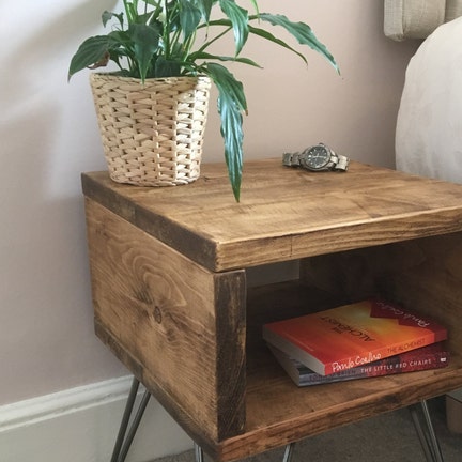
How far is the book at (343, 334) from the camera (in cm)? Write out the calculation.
Endpoints: (263, 327), (446, 338)
Physical size ≈ 22.8 cm
Size in the image = √((446 - 263)² + (338 - 327)²) = 183 px
Focal length ≈ 710 px
Depth = focal length · physical size / size in the image = 710 · 22.8 / 183 = 88.5 cm
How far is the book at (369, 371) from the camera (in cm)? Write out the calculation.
Endpoints: (282, 367), (447, 363)
Physical size ≈ 19.7 cm
Size in the image = √((447 - 282)² + (367 - 363)²) = 165 px
Depth = focal length · physical size / size in the image = 710 · 19.7 / 165 = 84.8 cm
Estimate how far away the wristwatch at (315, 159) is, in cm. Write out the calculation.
Endpoints: (282, 159), (348, 159)
Physical size ≈ 9.0 cm
Size in the image = 348 - 282 = 66 px
Depth = focal length · physical size / size in the image = 710 · 9.0 / 66 = 96.8 cm
